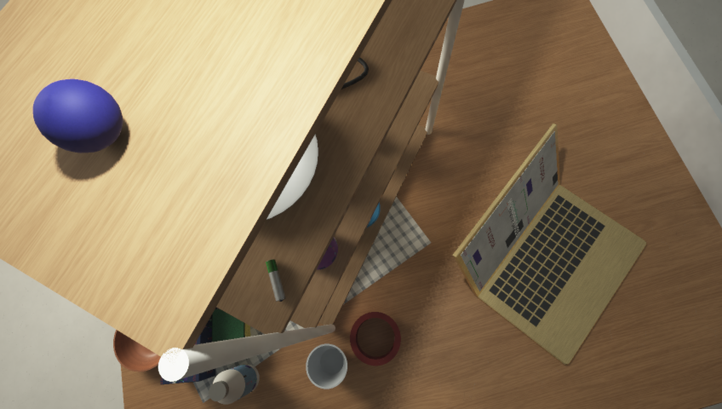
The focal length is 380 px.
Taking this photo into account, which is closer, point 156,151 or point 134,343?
point 156,151

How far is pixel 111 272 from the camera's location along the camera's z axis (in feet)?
0.716

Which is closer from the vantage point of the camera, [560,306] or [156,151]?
[156,151]

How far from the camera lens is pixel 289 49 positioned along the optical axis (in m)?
0.254

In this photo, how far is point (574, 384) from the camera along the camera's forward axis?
2.379 ft

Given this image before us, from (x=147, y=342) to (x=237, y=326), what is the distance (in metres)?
0.592

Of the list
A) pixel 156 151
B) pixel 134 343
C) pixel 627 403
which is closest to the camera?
pixel 156 151

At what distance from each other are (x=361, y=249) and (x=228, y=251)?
605 mm

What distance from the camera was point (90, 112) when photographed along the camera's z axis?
0.210m

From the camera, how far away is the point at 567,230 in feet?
2.614

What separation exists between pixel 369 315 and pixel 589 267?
46.2cm

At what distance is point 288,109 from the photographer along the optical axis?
0.241m

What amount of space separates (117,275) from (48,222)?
0.195 ft

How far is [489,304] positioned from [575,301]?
17.0 centimetres

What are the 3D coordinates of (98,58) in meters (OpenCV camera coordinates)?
(-0.183, -0.102, 0.262)

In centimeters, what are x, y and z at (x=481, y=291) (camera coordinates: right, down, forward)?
(24.7, 17.9, 77.2)

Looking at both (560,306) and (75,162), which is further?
(560,306)

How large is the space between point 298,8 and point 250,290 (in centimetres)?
28.2

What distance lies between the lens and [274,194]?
0.751 ft

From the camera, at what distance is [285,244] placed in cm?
42.0

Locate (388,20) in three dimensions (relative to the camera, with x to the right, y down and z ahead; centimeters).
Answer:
(3.6, -24.3, 49.7)

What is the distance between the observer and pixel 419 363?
0.753 meters

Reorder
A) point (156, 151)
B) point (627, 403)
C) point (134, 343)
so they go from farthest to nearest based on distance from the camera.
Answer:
point (134, 343), point (627, 403), point (156, 151)
